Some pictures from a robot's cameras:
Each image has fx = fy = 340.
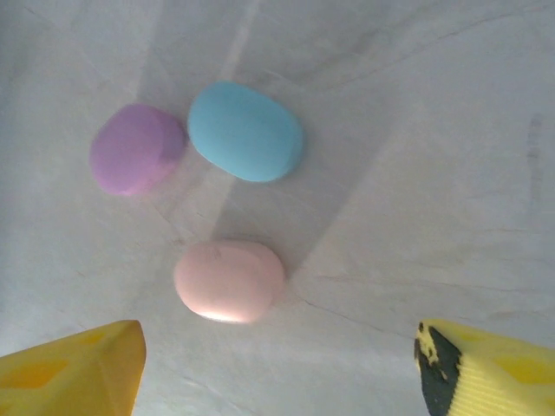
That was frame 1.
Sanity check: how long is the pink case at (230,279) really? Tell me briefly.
62 millimetres, roughly.
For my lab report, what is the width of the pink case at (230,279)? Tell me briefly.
Around 42 millimetres, I'd say.
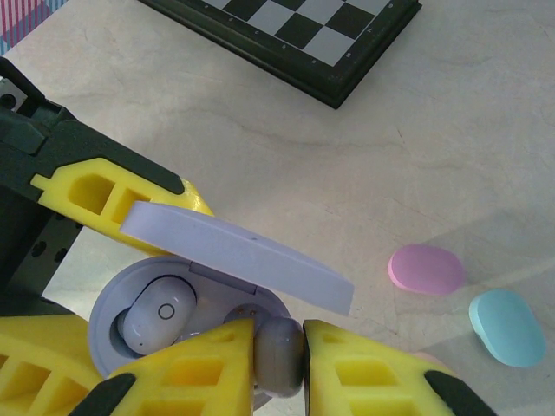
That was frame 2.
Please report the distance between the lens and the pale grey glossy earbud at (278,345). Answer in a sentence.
The camera is 85 millimetres from the pale grey glossy earbud at (278,345).
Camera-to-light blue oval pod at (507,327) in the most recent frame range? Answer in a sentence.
Its depth is about 265 millimetres.
